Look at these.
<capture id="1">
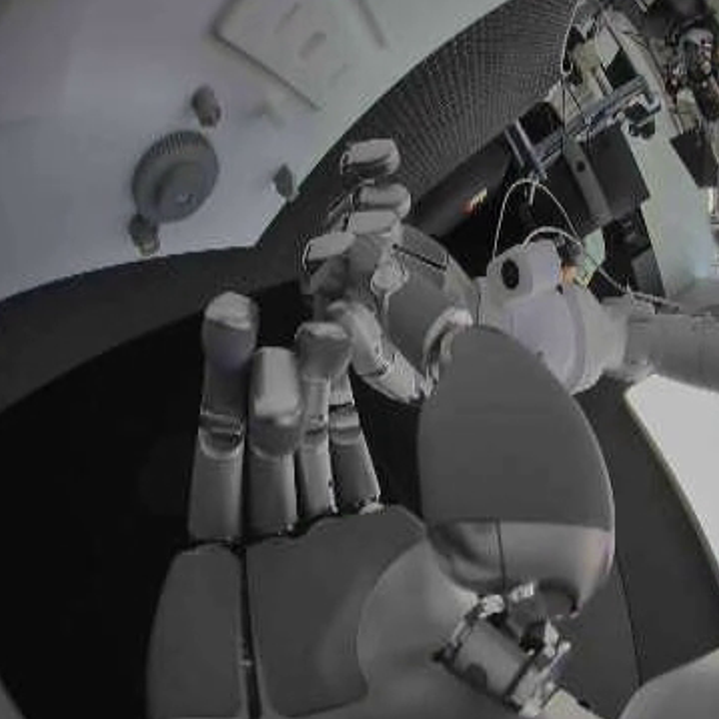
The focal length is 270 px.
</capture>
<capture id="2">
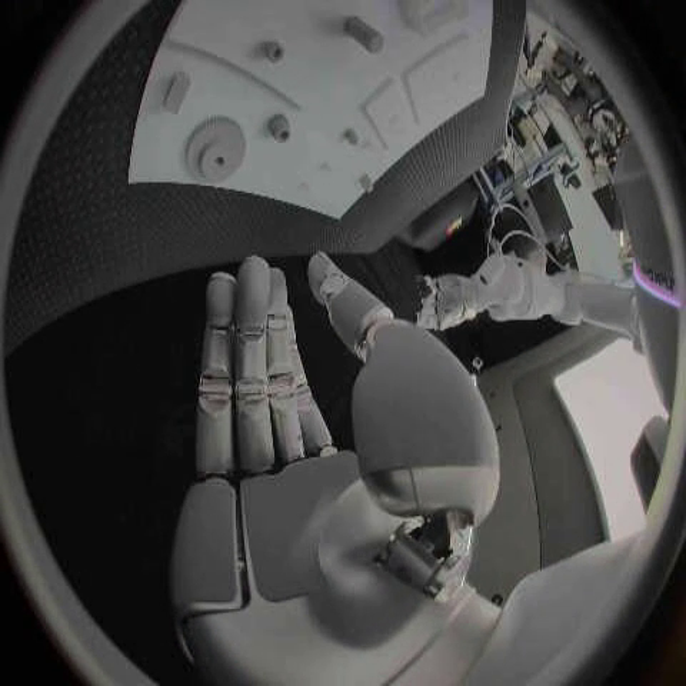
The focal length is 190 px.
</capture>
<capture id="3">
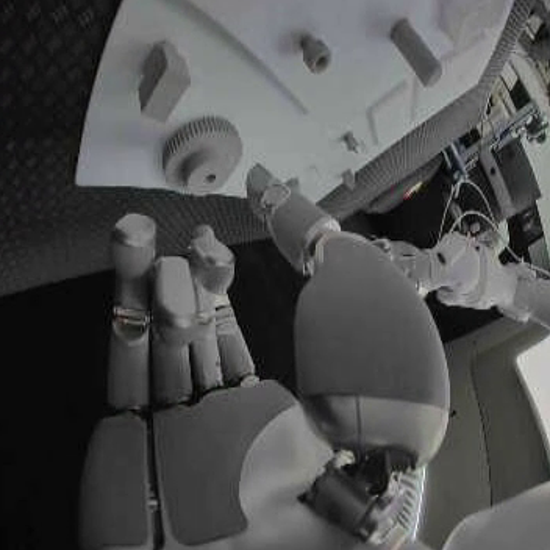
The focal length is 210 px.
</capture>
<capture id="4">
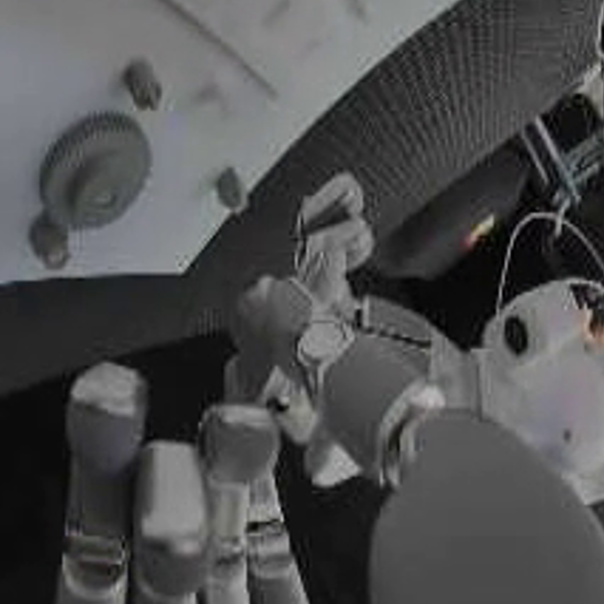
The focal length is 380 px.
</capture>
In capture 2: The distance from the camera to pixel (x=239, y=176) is 17.9 centimetres.
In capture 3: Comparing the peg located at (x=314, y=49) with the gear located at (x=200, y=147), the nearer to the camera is the peg.
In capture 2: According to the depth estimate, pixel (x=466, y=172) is 47.9 centimetres from the camera.
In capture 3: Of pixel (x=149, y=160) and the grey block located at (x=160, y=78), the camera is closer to the grey block located at (x=160, y=78).
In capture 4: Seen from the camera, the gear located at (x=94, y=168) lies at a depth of 17.5 centimetres.
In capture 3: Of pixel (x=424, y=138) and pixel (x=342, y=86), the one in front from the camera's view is pixel (x=342, y=86).
